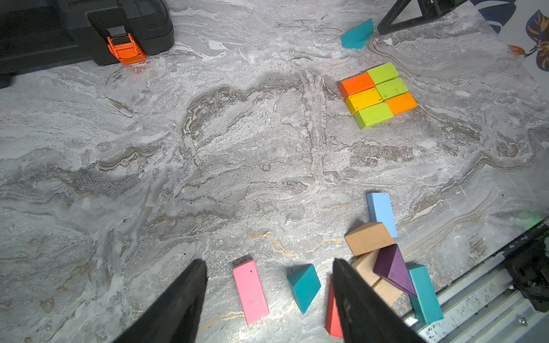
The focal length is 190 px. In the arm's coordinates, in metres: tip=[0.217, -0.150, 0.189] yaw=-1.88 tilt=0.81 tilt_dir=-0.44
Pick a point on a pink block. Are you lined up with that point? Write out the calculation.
Pink block: pixel (246, 277)
Going straight down, the gripper lands at: (254, 246)
Offset right in the picture ≈ -0.009 m
Offset up in the picture ≈ -0.034 m
Picture right, in the arm's axes = (cos(yaw), sin(yaw)) = (cos(-1.88), sin(-1.88)) = (-0.304, -0.953)
Picture up, in the arm's axes = (-sin(yaw), cos(yaw)) = (0.953, -0.304)
Move = offset right × picture right + offset up × picture up = -0.009 × (-0.304, -0.953) + (-0.034) × (0.953, -0.304) = (-0.030, 0.019) m
Goal = tip + move = (0.217, -0.150) + (-0.030, 0.019) = (0.187, -0.131) m
Length of the move = √((-0.030)² + 0.019²) = 0.036 m
Lined up (within 0.02 m)? 0.036 ≥ 0.02, so no
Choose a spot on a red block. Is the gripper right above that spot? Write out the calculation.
Red block: pixel (334, 330)
Going straight down, the gripper lands at: (254, 246)
Offset right in the picture ≈ 0.102 m
Offset up in the picture ≈ -0.092 m
Picture right, in the arm's axes = (cos(yaw), sin(yaw)) = (cos(-1.88), sin(-1.88)) = (-0.304, -0.953)
Picture up, in the arm's axes = (-sin(yaw), cos(yaw)) = (0.953, -0.304)
Move = offset right × picture right + offset up × picture up = 0.102 × (-0.304, -0.953) + (-0.092) × (0.953, -0.304) = (-0.119, -0.069) m
Goal = tip + move = (0.217, -0.150) + (-0.119, -0.069) = (0.098, -0.219) m
Length of the move = √((-0.119)² + (-0.069)²) = 0.138 m
Lined up (within 0.02 m)? 0.138 ≥ 0.02, so no
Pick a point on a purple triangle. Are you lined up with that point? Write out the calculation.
Purple triangle: pixel (389, 268)
Going straight down, the gripper lands at: (254, 246)
Offset right in the picture ≈ 0.165 m
Offset up in the picture ≈ -0.024 m
Picture right, in the arm's axes = (cos(yaw), sin(yaw)) = (cos(-1.88), sin(-1.88)) = (-0.304, -0.953)
Picture up, in the arm's axes = (-sin(yaw), cos(yaw)) = (0.953, -0.304)
Move = offset right × picture right + offset up × picture up = 0.165 × (-0.304, -0.953) + (-0.024) × (0.953, -0.304) = (-0.073, -0.150) m
Goal = tip + move = (0.217, -0.150) + (-0.073, -0.150) = (0.144, -0.300) m
Length of the move = √((-0.073)² + (-0.150)²) = 0.167 m
Lined up (within 0.02 m)? 0.167 ≥ 0.02, so no
